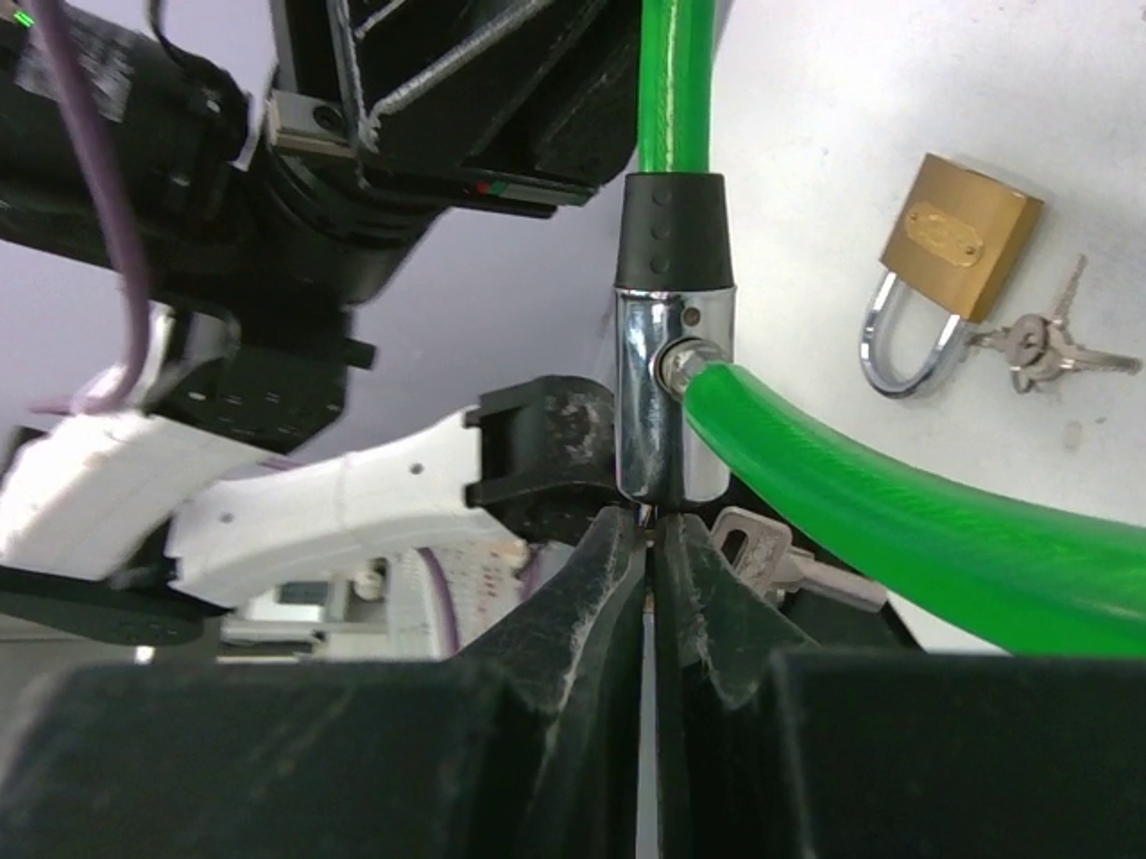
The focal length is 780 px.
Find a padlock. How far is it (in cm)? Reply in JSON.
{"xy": [964, 228], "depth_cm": 30.5}
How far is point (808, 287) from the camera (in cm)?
43.1
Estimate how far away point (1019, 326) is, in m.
0.289
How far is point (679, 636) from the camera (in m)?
0.085
